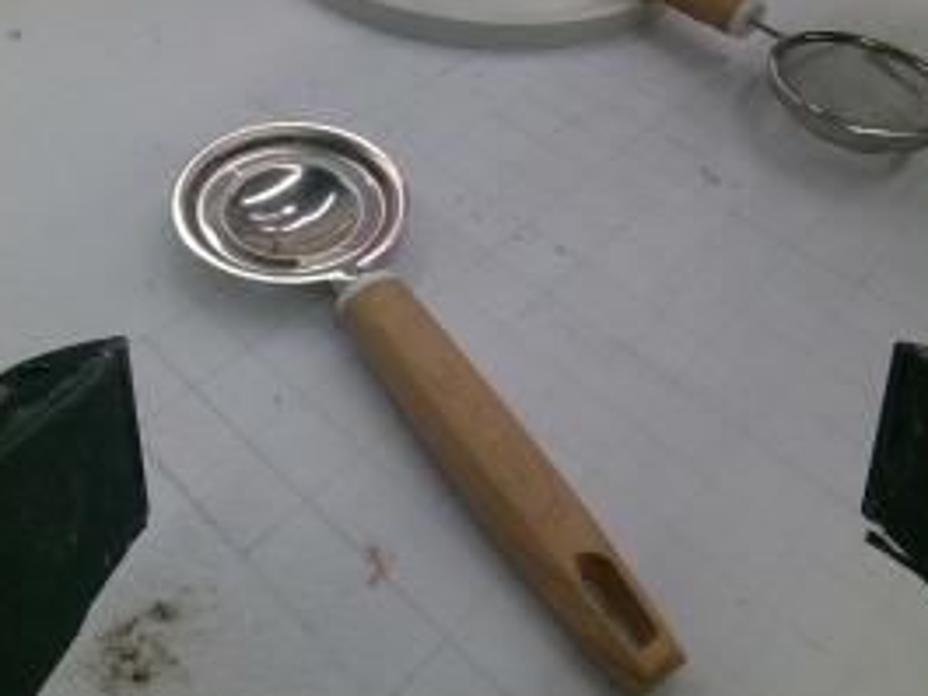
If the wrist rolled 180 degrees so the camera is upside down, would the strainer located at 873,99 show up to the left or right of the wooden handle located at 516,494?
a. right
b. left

b

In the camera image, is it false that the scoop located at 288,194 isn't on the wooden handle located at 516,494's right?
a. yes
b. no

b

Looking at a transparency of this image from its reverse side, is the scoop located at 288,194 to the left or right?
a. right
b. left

a

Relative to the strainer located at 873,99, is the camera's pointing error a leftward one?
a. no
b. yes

b

